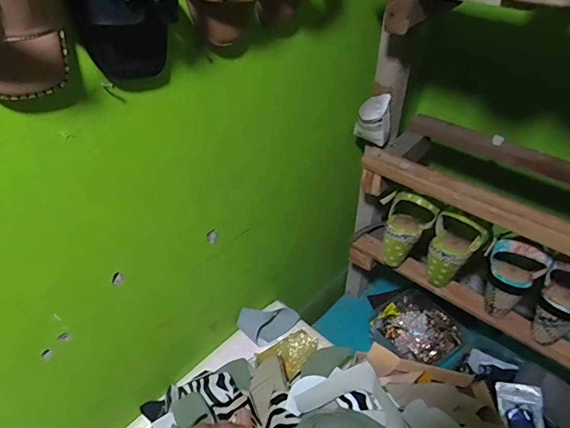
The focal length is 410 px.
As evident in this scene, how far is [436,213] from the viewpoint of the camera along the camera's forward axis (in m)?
0.730

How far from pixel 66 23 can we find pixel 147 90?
0.099 metres

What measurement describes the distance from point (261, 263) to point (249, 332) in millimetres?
132

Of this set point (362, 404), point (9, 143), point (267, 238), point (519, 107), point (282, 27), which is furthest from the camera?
point (519, 107)

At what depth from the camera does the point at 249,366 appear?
0.737m

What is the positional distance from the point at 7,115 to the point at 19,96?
0.082ft

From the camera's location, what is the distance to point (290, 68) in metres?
0.594

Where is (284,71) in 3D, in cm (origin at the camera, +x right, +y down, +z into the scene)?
(-0.2, -20.0, 58.6)

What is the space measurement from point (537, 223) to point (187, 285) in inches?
19.90

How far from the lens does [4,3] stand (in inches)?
9.83

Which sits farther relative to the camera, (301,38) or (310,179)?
(310,179)

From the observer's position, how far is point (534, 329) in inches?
26.25

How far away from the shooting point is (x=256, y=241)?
72.3 centimetres

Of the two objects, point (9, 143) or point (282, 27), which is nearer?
point (9, 143)

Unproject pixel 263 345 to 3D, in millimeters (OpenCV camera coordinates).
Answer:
(-42, 247, 769)

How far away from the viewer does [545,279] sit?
0.655m

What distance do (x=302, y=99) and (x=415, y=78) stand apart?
0.424 metres

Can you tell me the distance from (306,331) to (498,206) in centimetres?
39.3

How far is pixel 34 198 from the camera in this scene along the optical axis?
37.9 centimetres

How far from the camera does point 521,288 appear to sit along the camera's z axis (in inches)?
25.02

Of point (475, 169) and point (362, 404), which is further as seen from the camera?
point (475, 169)

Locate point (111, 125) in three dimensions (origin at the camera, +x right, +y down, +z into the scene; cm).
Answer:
(-17.4, -8.9, 40.5)

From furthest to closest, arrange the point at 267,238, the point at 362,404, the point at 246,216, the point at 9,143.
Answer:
the point at 267,238
the point at 246,216
the point at 362,404
the point at 9,143
